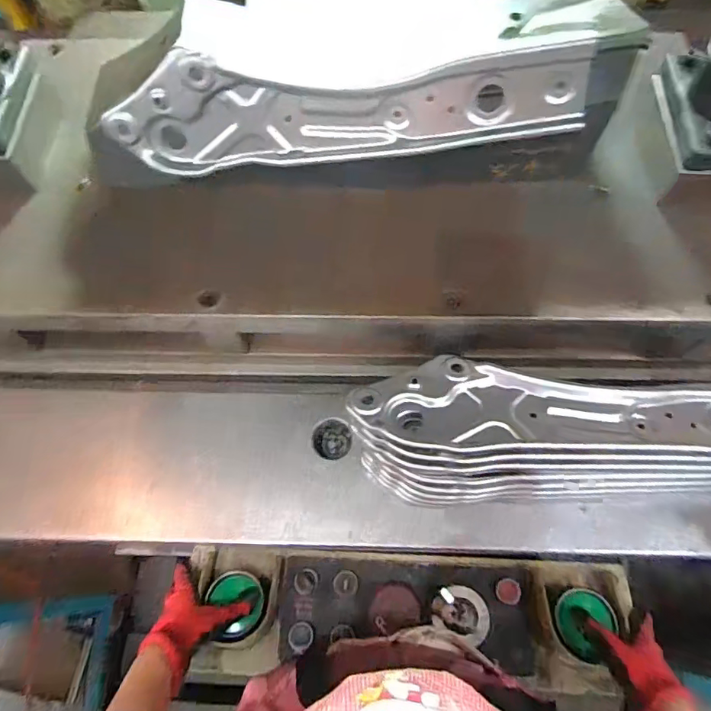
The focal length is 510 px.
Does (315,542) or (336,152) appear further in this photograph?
(315,542)

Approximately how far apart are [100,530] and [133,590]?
96.1 cm

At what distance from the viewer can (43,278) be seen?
1.725ft

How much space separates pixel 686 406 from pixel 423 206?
12.70 inches

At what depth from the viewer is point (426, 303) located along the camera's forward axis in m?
0.527

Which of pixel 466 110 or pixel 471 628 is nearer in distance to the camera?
pixel 466 110

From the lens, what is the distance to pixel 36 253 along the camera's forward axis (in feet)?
1.750

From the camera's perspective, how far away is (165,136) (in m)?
0.498

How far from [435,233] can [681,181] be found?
9.82 inches

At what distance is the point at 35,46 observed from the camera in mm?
630

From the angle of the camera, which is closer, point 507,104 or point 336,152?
point 507,104

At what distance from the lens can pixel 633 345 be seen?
21.56 inches

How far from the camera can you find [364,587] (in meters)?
0.636

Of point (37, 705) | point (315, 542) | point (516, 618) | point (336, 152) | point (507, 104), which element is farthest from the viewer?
point (37, 705)

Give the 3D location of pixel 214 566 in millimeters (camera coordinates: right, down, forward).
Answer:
(-184, 276, 664)

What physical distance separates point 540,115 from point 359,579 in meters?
0.554

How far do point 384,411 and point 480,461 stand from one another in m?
0.100

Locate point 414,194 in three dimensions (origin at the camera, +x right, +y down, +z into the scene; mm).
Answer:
(59, -161, 509)

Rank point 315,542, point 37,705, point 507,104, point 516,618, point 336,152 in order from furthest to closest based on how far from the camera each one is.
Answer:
point 37,705, point 516,618, point 315,542, point 336,152, point 507,104

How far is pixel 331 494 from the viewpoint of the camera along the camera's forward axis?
56.5 centimetres

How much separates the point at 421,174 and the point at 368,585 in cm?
49.0

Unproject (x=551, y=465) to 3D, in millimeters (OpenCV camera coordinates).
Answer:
(190, 107, 493)

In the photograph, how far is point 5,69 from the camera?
52.6cm
